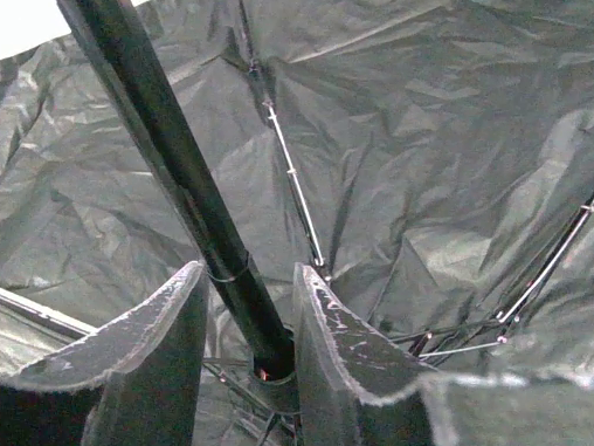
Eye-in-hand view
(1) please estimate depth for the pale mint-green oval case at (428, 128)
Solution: No pale mint-green oval case visible
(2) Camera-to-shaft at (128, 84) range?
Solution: 8.2 cm
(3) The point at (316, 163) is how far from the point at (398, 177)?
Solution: 5.1 cm
